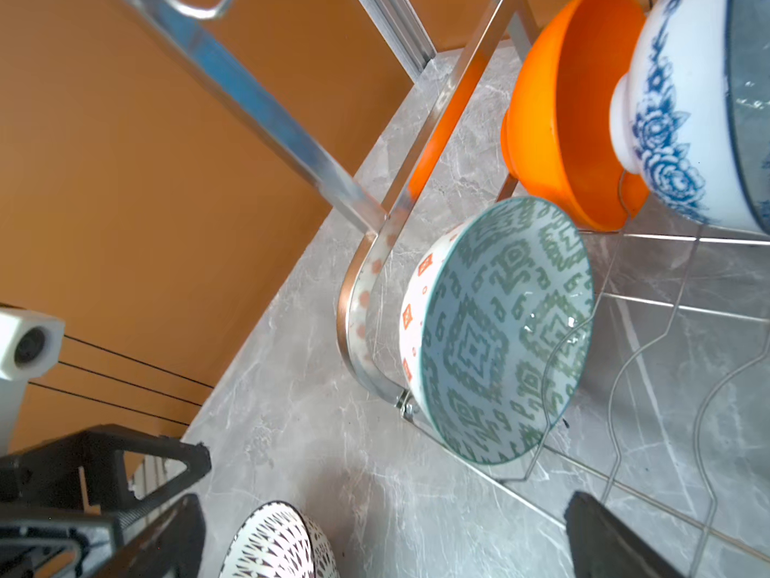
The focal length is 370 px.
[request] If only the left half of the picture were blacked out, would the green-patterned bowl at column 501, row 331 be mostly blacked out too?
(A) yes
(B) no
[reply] B
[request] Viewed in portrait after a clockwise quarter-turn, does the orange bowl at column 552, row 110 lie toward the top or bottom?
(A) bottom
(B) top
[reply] A
